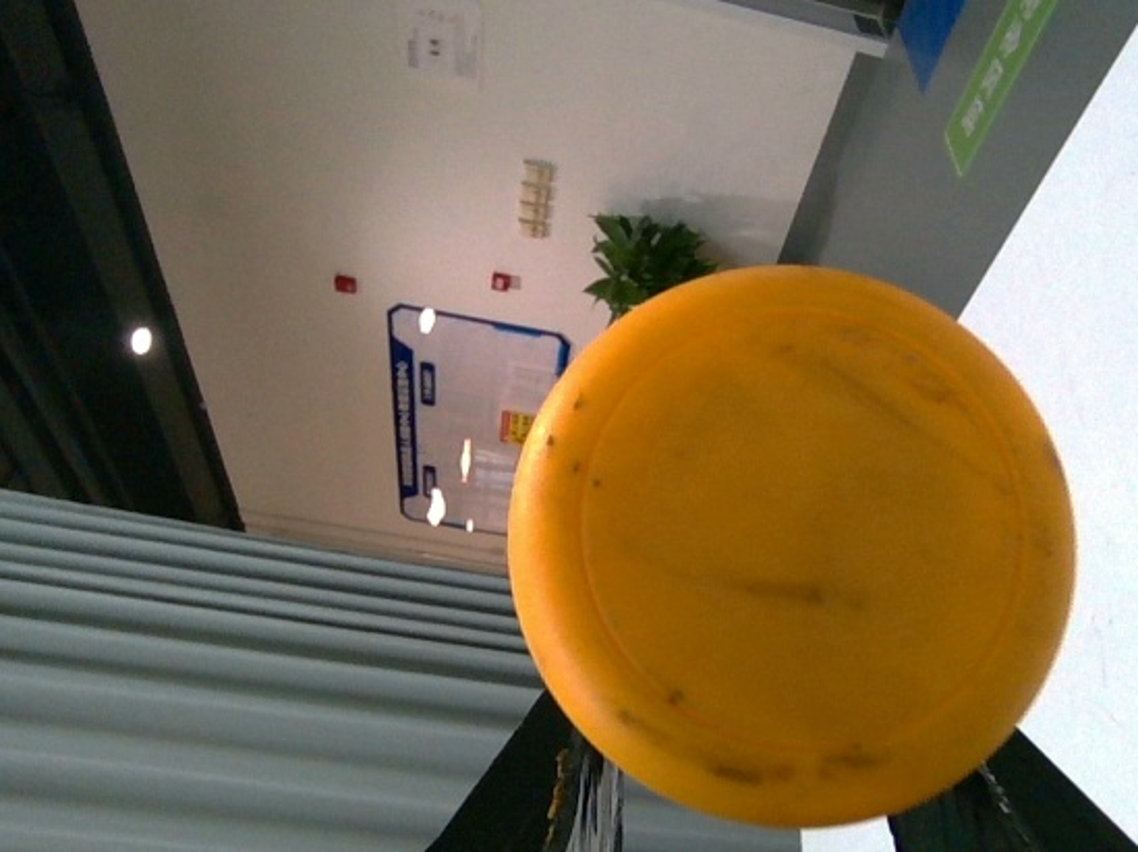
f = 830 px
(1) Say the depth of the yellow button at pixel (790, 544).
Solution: about 6.5 cm
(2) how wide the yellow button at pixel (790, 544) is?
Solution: about 4.6 cm
